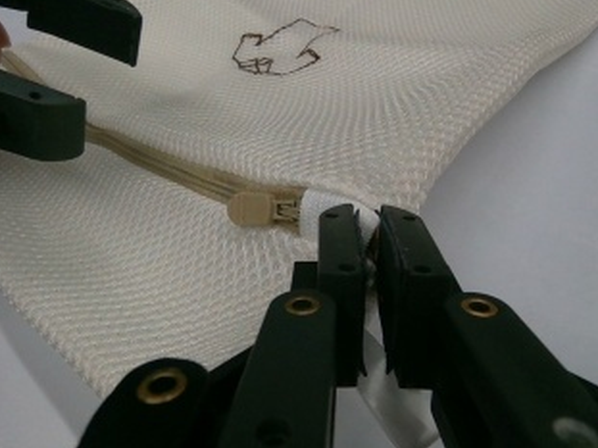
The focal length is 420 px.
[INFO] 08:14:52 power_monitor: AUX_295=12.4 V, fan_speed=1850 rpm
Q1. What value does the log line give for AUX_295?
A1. 12.4 V

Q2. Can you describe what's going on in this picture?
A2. A dark gripper is closed at one end of a zipper on a white mesh fabric item, which lies on a pale, plain surface. Another pair of dark gripper fingers reaches in from the left side. A brown outline is marked on the fabric near the top.

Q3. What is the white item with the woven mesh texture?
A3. It is a mesh fabric item with a zipper, which looks like a laundry bag.

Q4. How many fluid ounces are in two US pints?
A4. There are 32 US fluid ounces in two US pints.

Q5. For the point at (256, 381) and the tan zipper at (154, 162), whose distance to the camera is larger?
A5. the tan zipper at (154, 162)

